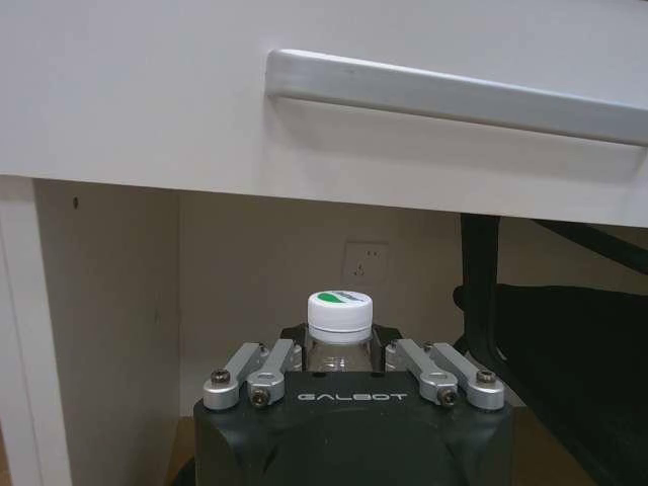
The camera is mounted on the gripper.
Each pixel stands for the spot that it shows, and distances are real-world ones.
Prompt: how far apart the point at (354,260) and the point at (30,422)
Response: 55.0 centimetres

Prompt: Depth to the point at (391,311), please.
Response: 79.8 centimetres

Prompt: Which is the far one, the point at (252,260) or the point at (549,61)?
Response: the point at (252,260)

